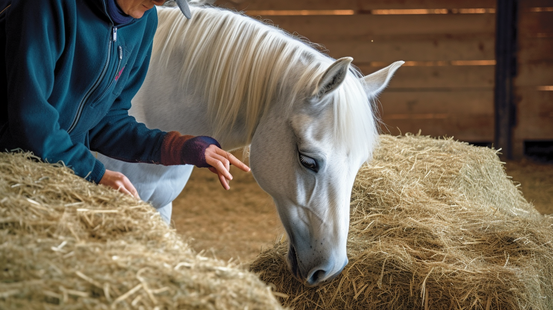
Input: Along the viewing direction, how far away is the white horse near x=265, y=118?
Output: 196.9 cm, roughly.
